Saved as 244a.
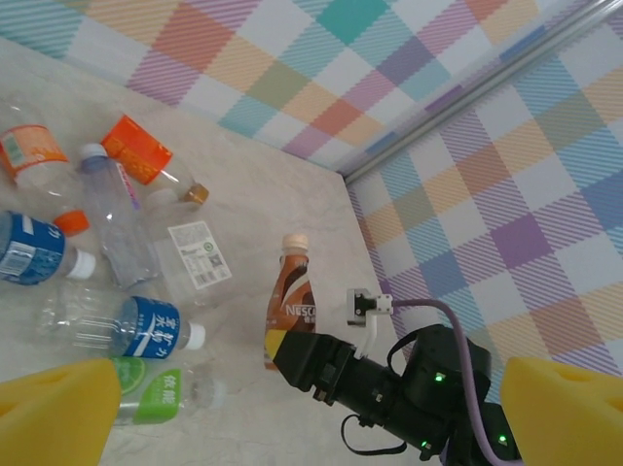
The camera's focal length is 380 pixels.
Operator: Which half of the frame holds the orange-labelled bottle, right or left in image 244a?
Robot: Left.
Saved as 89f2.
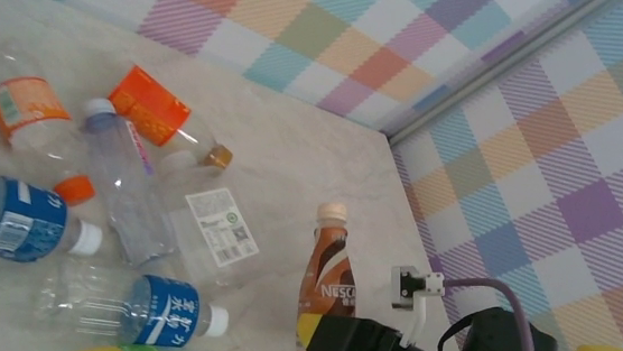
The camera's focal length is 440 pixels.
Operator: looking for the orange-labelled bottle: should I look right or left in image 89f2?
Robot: Left.
